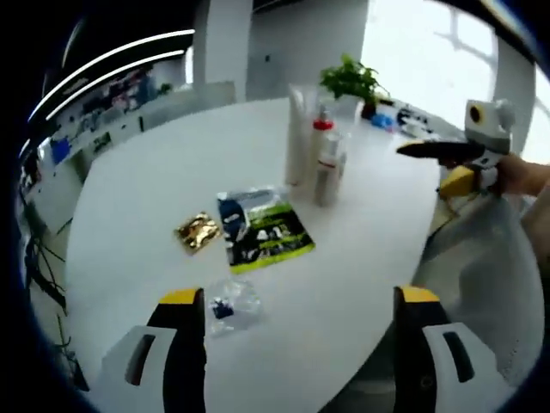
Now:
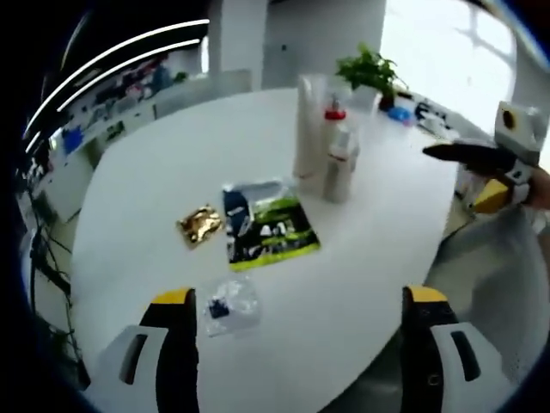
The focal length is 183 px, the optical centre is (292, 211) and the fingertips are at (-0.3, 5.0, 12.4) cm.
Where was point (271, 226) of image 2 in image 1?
[266, 230]
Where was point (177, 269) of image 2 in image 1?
[177, 275]
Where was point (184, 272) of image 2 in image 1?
[184, 276]
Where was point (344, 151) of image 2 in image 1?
[333, 158]
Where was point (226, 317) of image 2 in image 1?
[230, 317]
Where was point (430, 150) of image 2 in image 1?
[404, 149]
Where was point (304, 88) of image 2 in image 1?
[295, 99]
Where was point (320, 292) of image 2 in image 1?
[318, 289]
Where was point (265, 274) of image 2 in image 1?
[265, 275]
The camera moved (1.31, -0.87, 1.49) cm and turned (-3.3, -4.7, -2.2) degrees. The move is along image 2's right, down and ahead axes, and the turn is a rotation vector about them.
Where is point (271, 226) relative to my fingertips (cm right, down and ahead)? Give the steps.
Same point in image 1: (266, 230)
Lens distortion: small
With the camera's turn undone = (266, 230) rotated by (3.3, 4.7, 2.2) degrees = (281, 219)
Disparity in x = 281 - 271 = 10 px
Pixels from centre = 281 - 292 = -11 px
Depth = (focal length · move right - pixels from centre · move ahead) / disparity = (183 · 1.31 - (-11) · 1.49) / 10 = (239.73 - (-16.39)) / 10 = 256.12 / 10 = 25.6 cm
Right of the camera ≈ -3.1 cm
Down from the camera ≈ 2.0 cm
Offset = (right, down, depth) - fingertips = (-3.1, 2.0, 25.6) - (-0.3, 5.0, 12.4) = (-2.8, -3.0, 13.2) cm
Is that point where the fingertips would close? no
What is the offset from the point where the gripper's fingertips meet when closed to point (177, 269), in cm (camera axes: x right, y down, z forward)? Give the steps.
Same point in image 1: (177, 275)
Lens distortion: large, but it has little effect on this depth
With the camera's turn undone = (177, 275) rotated by (3.3, 4.7, 2.2) degrees = (197, 257)
Disparity in x = 197 - 177 = 20 px
Pixels from centre = 197 - 292 = -95 px
Depth = (focal length · move right - pixels from centre · move ahead) / disparity = (183 · 1.31 - (-95) · 1.49) / 20 = (239.73 - (-141.55)) / 20 = 381.28 / 20 = 19.1 cm
Right of the camera ≈ -14.7 cm
Down from the camera ≈ 7.4 cm
Offset = (right, down, depth) - fingertips = (-14.7, 7.4, 19.1) - (-0.3, 5.0, 12.4) = (-14.4, 2.4, 6.7) cm
Is that point where the fingertips would close? no
